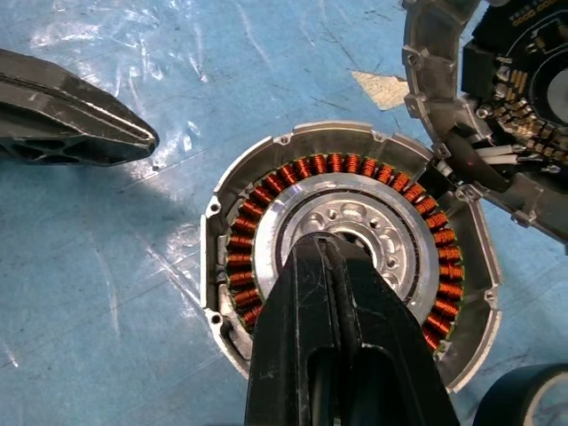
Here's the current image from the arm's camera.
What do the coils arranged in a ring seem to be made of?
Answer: They seem to be made of copper wire.
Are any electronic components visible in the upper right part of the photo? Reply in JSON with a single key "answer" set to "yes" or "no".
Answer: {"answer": "yes"}
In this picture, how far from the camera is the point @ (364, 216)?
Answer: 119 millimetres
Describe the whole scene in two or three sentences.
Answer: An opened motor-like assembly lies on a worn blue surface, with a ring of copper windings around a silver centre. Two black gripper fingers reach in from the left and the bottom, one of them partly covering the assembly. Another metal housing with electronic parts inside sits at the upper right, and part of a dark ring-shaped object shows at the lower right.
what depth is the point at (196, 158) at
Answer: 153 millimetres
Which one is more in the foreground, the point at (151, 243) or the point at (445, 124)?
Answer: The point at (445, 124)
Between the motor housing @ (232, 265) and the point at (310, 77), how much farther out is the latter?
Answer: 64 millimetres
